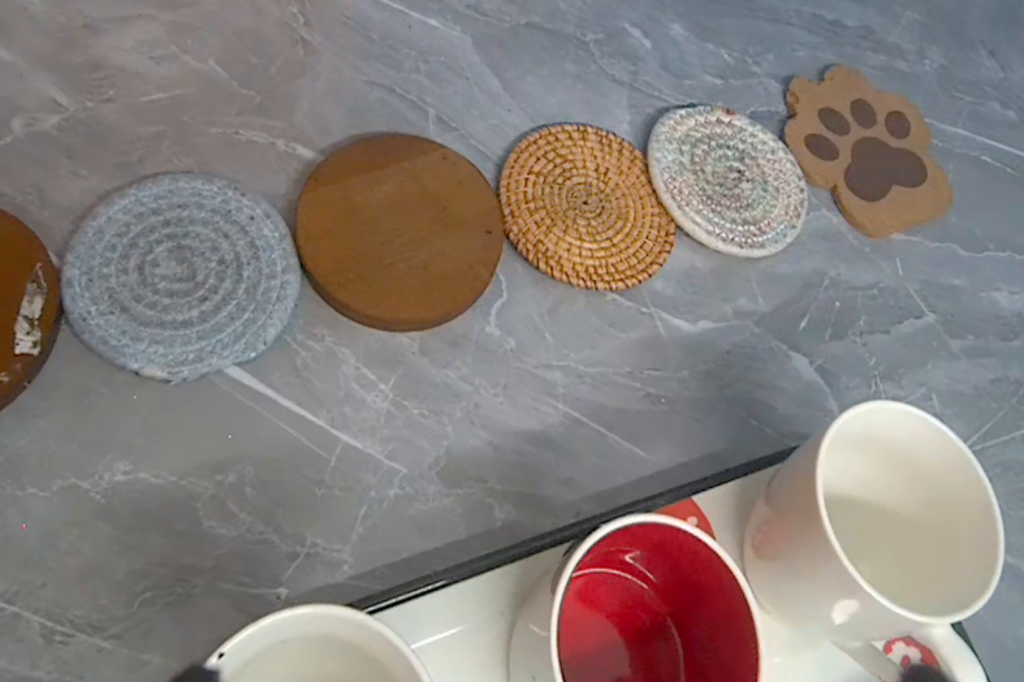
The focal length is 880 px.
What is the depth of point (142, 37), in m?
0.50
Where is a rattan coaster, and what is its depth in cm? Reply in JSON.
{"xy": [587, 221], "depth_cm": 50.3}
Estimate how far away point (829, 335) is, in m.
0.51
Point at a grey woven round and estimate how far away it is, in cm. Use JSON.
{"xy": [180, 264], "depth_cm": 43.0}
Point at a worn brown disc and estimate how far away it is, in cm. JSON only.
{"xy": [397, 206], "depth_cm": 47.1}
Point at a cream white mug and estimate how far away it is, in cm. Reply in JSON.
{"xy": [847, 574], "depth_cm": 33.2}
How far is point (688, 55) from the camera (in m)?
0.60
